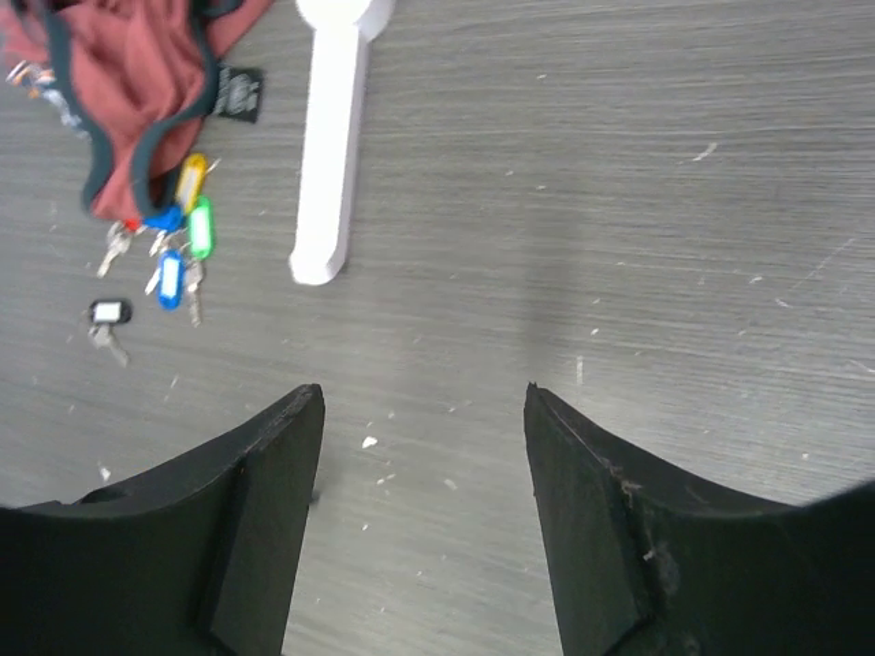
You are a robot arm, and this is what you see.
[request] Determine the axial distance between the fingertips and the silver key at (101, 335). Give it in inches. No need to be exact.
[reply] about 9 in
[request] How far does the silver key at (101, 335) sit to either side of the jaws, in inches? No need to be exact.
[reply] left by 11 in
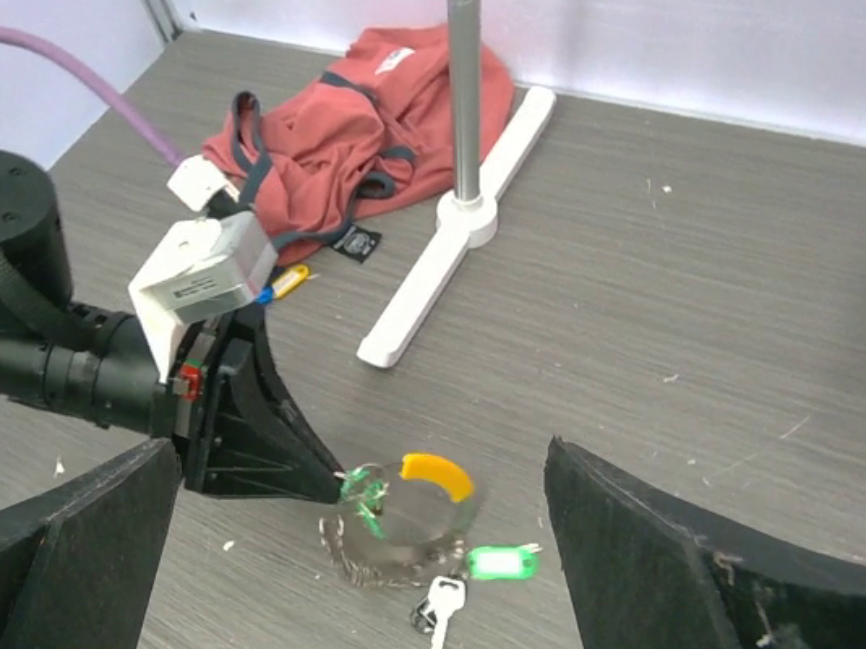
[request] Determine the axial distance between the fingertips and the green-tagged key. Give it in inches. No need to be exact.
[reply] about 4 in
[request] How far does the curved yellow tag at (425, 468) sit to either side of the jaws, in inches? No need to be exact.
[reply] right by 2 in
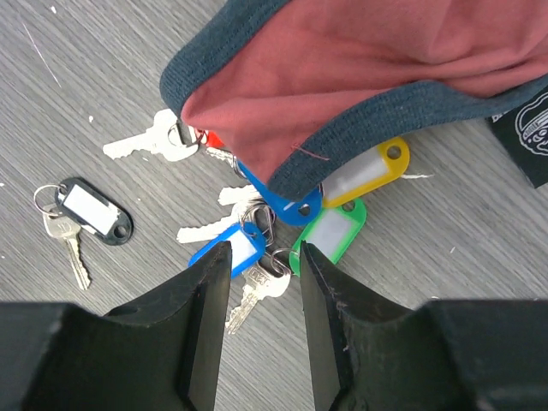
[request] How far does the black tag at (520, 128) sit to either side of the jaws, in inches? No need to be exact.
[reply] right by 4 in
